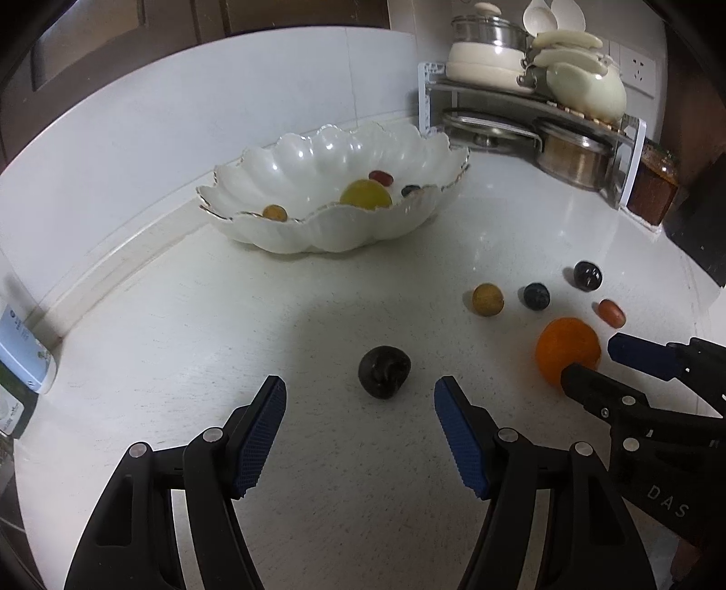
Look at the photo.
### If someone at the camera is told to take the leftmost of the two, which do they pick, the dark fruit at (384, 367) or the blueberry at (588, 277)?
the dark fruit

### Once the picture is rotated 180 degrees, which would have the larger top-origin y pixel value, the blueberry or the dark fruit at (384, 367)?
the blueberry

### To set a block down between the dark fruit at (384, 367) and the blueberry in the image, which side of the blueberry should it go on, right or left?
left

